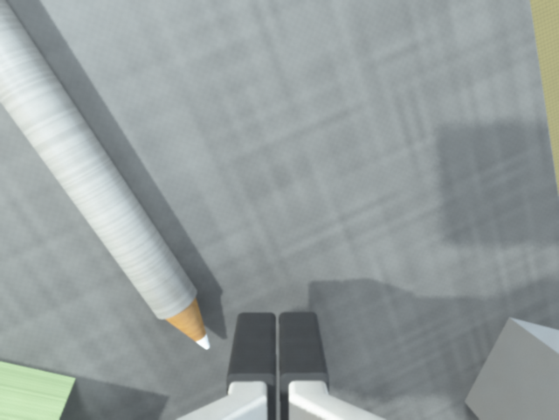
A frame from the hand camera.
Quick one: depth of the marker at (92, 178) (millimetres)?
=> Approx. 104mm.
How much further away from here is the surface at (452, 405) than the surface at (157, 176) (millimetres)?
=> Approx. 53mm.
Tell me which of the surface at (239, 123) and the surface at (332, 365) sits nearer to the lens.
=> The surface at (239, 123).
